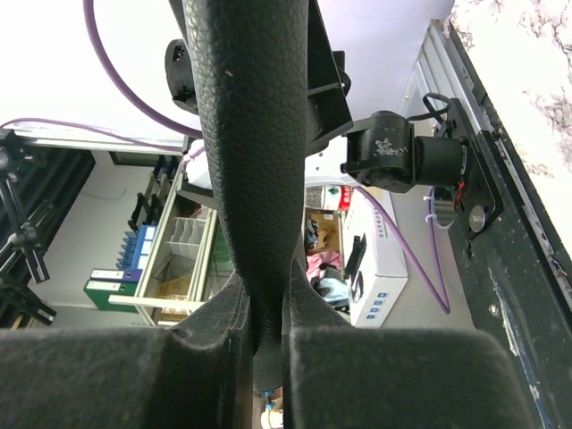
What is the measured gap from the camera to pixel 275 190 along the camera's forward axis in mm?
81

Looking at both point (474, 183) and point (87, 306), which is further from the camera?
point (87, 306)

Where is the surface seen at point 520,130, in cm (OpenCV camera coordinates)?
(23.0, -8.5, 34.3)

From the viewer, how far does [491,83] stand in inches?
15.74

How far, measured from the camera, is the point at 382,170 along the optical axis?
407 millimetres

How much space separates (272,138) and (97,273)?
95.21 inches

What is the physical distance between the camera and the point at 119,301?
2.028 metres

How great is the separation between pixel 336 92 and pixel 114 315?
8.401ft

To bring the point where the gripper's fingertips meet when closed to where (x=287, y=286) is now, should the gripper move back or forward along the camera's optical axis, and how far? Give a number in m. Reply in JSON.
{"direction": "back", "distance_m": 0.047}

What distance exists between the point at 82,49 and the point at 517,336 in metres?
0.793

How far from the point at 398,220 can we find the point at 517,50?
1.244 ft

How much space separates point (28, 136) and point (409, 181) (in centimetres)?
83.4

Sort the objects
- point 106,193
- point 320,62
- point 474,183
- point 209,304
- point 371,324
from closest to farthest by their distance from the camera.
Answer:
point 209,304, point 320,62, point 474,183, point 371,324, point 106,193

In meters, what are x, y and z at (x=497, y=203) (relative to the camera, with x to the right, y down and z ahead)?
(0.221, -0.014, 0.367)

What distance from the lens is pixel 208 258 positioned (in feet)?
7.354

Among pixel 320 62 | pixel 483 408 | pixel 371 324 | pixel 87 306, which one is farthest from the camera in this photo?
pixel 87 306

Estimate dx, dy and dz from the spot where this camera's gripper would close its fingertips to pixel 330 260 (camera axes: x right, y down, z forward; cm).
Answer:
(26.8, 25.6, 204.9)

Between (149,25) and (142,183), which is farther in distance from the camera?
(142,183)

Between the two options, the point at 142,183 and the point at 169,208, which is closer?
the point at 169,208

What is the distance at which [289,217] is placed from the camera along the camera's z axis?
0.087 meters

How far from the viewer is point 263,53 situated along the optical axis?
6.3 centimetres

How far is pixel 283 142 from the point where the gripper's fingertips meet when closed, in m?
0.083

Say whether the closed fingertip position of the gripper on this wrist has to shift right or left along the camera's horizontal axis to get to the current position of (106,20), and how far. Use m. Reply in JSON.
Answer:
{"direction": "left", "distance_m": 0.305}

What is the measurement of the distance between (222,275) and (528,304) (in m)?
2.122

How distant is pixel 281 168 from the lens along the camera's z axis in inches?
3.06

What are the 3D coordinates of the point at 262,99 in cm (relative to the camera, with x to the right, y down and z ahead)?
(-0.5, -2.2, 6.7)

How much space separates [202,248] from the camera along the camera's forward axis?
7.432 ft
